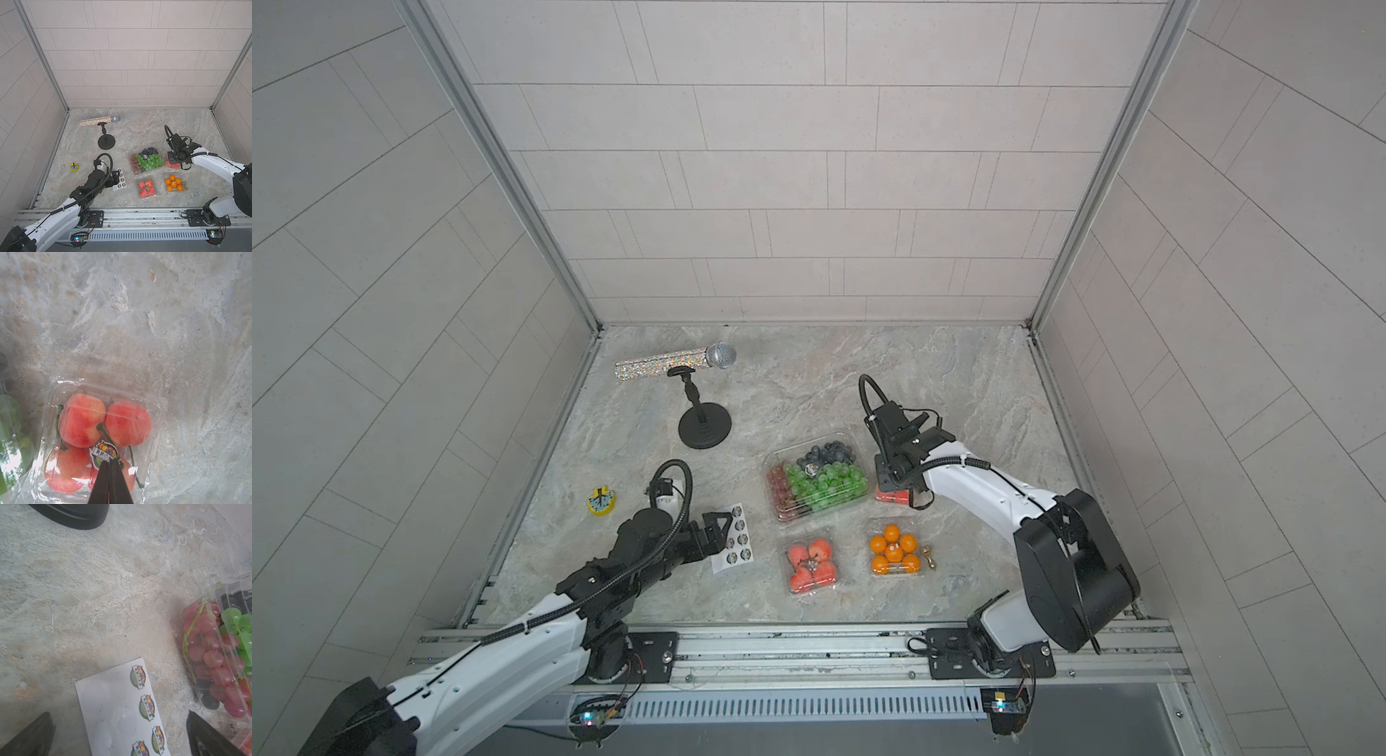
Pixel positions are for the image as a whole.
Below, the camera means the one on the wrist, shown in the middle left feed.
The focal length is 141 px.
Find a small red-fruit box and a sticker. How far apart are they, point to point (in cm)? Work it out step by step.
Small red-fruit box: at (83, 420), depth ≈ 11.6 cm
Sticker: at (105, 451), depth ≈ 11.5 cm
Offset across the image ≈ 2.9 cm
Depth offset = 11.6 − 11.5 = 0.1 cm
Straight-line distance = √(offset across the image² + depth offset²) = √(2.9² + 0.1²) = 2.9 cm
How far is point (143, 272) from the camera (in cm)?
14.9
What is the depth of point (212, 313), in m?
0.16
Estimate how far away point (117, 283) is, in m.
0.15
